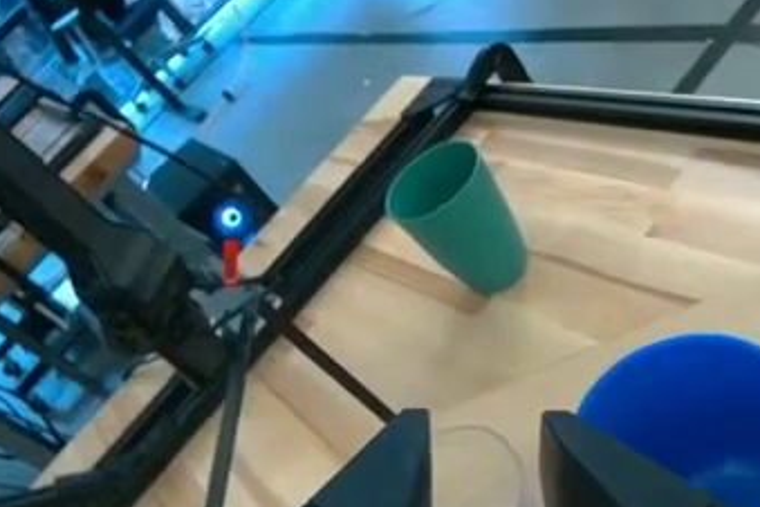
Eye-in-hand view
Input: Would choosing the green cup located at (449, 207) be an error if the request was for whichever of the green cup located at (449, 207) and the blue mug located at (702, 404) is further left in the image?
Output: no
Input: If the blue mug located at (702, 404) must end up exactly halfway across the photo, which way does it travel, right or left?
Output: left
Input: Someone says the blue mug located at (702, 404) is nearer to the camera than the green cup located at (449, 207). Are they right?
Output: yes
